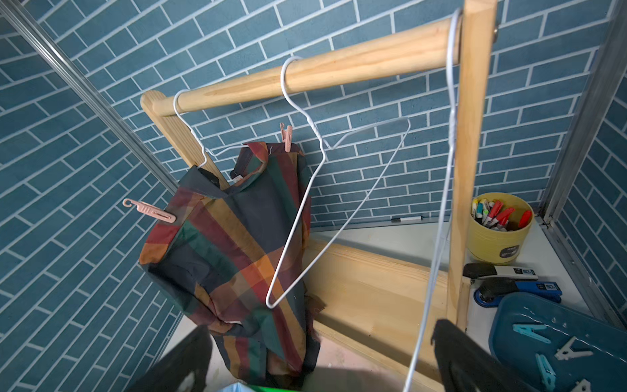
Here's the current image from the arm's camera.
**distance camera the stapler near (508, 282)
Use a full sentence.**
The range from the camera to the stapler near (508, 282) is 49.0 cm.

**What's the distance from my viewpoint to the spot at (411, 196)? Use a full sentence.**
The spot at (411, 196) sits 71.4 cm from the camera.

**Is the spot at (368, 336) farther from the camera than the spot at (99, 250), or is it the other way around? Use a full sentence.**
In this photo, of the spot at (368, 336) and the spot at (99, 250), the more distant one is the spot at (99, 250).

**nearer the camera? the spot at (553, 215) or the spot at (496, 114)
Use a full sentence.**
Of the spot at (553, 215) and the spot at (496, 114), the shallower in depth is the spot at (496, 114).

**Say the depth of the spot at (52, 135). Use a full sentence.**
From where the picture was taken, the spot at (52, 135) is about 60.2 cm away.

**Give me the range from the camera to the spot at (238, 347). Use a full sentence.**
The camera's distance to the spot at (238, 347) comes out to 56.0 cm.

